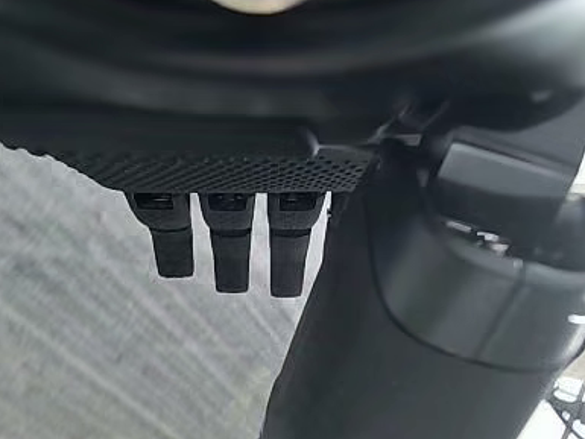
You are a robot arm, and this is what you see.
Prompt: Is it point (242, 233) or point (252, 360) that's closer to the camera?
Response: point (242, 233)

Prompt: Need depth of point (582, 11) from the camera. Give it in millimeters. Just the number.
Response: 48

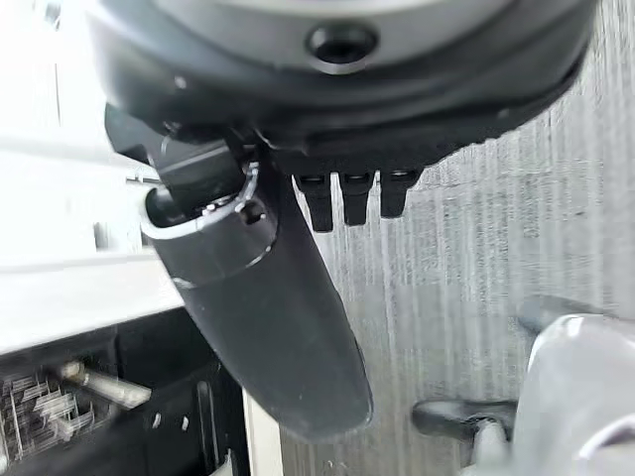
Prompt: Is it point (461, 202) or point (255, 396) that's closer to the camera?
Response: point (255, 396)

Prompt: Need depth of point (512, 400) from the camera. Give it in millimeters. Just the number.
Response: 530

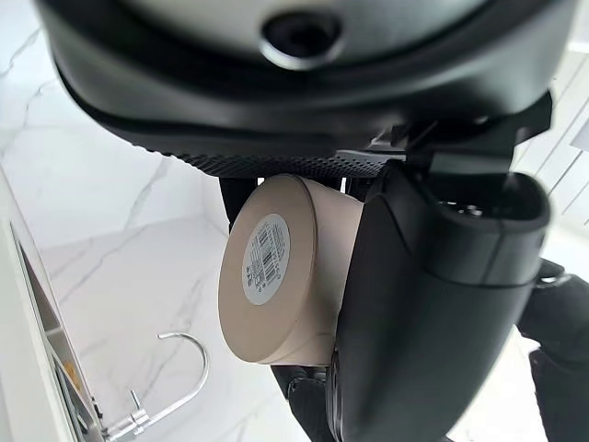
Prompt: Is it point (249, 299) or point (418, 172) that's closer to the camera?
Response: point (418, 172)

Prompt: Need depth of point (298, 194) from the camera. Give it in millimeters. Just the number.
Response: 99

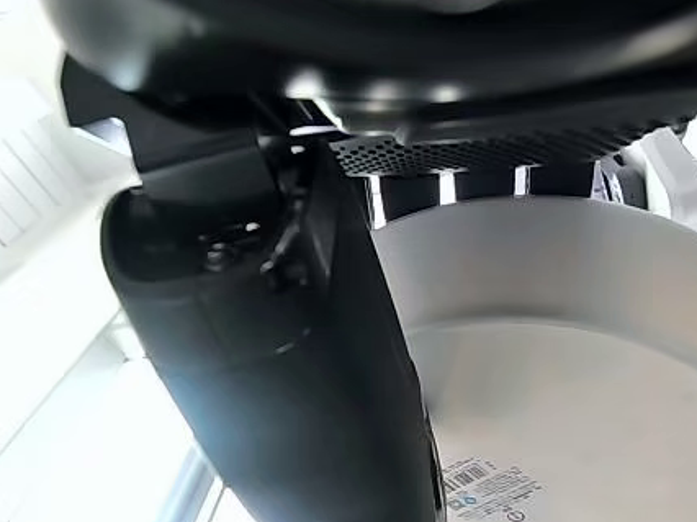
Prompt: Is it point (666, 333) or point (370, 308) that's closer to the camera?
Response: point (370, 308)

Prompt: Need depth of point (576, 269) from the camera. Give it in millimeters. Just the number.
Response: 98

